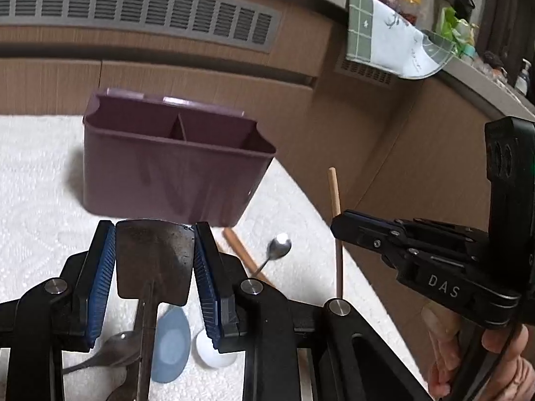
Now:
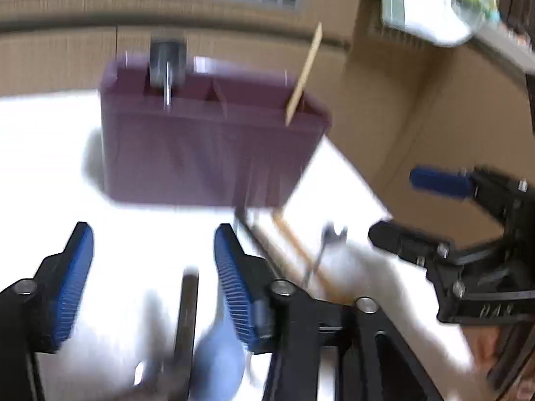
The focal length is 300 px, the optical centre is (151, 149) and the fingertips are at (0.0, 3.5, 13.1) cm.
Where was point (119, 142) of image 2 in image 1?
[98, 160]
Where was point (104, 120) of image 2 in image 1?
[86, 139]
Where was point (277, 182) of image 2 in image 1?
[231, 200]
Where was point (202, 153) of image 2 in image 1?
[167, 174]
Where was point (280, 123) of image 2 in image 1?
[236, 150]
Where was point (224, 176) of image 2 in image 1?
[185, 194]
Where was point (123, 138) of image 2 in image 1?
[101, 157]
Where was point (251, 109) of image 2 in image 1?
[211, 137]
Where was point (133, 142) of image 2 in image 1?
[110, 160]
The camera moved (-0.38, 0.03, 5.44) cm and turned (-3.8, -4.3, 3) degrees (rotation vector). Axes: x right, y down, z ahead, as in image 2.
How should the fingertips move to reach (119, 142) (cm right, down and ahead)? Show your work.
Same point in image 1: (98, 160)
Lens distortion: small
Without the rotation = (98, 160) rotated by (3.8, 4.3, -3) degrees = (121, 142)
Shift in x = 121 - 119 = 2 px, too small to triangulate
Estimated depth ≈ 21.2 cm
Right of the camera = (x - centre x) · depth / focal length = (119 - 151) · 21.2 / 300 = -2.3 cm
Down from the camera = (y - centre y) · depth / focal length = (142 - 149) · 21.2 / 300 = -0.5 cm
Offset = (right, down, depth) - fingertips = (-2.3, -0.5, 21.2) - (0.0, 3.5, 13.1) = (-2.3, -4.0, 8.1) cm
Between the fingers? no
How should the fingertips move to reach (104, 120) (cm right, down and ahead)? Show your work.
Same point in image 1: (86, 139)
Lens distortion: small
Without the rotation = (86, 139) rotated by (3.8, 4.3, -3) degrees = (108, 122)
Shift in x = 108 - 104 = 4 px, too small to triangulate
Estimated depth ≈ 20.7 cm
Right of the camera = (x - centre x) · depth / focal length = (104 - 151) · 20.7 / 300 = -3.2 cm
Down from the camera = (y - centre y) · depth / focal length = (120 - 149) · 20.7 / 300 = -2.0 cm
Offset = (right, down, depth) - fingertips = (-3.2, -2.0, 20.7) - (0.0, 3.5, 13.1) = (-3.2, -5.5, 7.6) cm
Between the fingers? no
